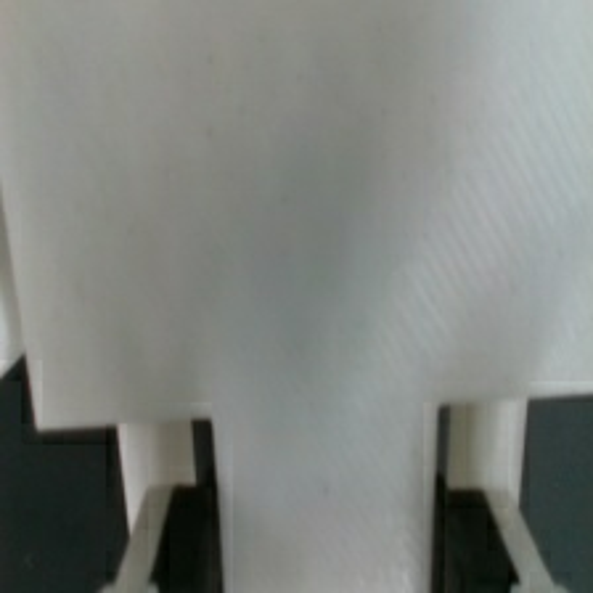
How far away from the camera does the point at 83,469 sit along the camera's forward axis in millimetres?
118

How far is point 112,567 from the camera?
0.123 m

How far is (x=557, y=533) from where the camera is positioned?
12.7cm

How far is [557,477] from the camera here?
124 millimetres

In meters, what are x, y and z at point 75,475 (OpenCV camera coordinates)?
(-0.063, 0.029, 0.118)

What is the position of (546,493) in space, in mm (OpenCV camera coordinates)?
(73, 34, 124)

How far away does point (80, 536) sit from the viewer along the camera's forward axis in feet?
0.396

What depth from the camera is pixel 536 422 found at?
0.395ft

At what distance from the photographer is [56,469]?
0.386 feet

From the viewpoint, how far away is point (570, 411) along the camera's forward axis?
0.121m

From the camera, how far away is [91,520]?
12.0 cm

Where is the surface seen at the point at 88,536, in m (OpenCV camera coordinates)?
(-0.061, 0.040, 0.121)
